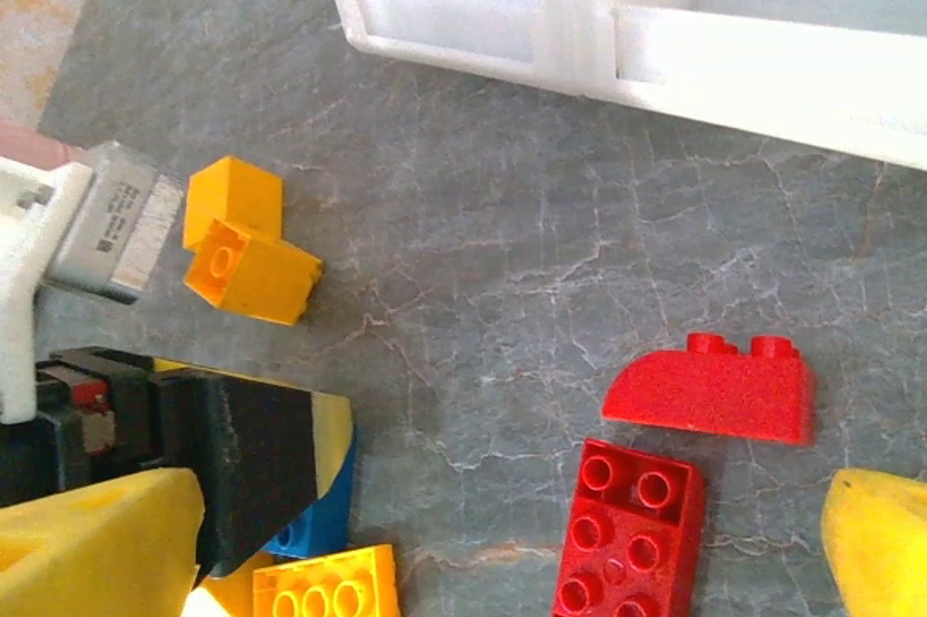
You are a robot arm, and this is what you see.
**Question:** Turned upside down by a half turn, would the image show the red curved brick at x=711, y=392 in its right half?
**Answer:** No

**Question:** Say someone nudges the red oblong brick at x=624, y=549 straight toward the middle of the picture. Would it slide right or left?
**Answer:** Left

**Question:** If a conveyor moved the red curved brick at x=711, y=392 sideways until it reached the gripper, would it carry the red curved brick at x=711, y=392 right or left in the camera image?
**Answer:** Left

